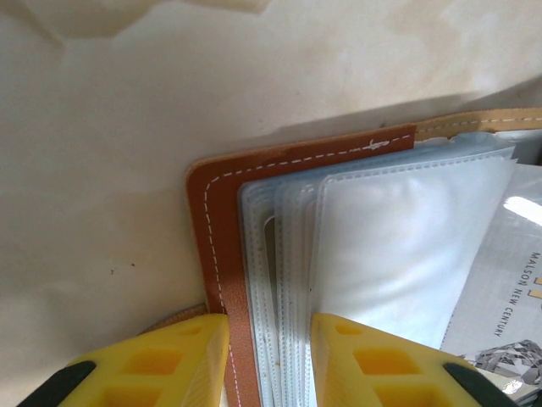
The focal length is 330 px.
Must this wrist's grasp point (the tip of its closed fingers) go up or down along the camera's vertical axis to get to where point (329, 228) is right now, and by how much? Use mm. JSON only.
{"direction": "up", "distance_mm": 29}

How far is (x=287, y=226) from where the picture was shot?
76 mm

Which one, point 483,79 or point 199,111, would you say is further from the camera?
point 483,79

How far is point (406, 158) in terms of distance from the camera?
77mm

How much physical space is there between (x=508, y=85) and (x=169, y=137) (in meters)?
0.093

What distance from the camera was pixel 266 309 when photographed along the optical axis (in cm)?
9.0

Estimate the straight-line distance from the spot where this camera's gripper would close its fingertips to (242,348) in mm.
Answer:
11

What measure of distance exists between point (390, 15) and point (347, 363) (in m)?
0.072

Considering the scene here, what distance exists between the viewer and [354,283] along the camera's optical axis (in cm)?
8.8

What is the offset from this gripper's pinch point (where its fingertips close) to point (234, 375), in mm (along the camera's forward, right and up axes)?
(10, -11, -19)

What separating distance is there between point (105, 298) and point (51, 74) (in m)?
0.051

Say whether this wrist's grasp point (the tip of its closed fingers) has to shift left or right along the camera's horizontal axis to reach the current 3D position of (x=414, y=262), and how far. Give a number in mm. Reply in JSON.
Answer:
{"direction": "right", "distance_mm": 40}

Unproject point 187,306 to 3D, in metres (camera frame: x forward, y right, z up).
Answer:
(0.090, -0.021, -0.027)

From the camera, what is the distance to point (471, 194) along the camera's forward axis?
0.084 metres

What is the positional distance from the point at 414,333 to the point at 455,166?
6.0cm

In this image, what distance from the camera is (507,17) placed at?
8.1 cm

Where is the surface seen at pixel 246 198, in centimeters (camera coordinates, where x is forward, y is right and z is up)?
(7.3, -0.4, 0.2)

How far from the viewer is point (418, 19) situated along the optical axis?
0.240 feet

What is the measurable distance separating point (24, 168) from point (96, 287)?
0.103 feet

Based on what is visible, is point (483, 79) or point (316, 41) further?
point (483, 79)

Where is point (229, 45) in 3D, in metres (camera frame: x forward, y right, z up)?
(0.062, -0.007, 0.030)

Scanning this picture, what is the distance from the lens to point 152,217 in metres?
0.074

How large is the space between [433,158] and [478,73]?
0.099 ft

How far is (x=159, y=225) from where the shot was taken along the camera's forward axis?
0.247 ft

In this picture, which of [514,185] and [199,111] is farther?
[514,185]
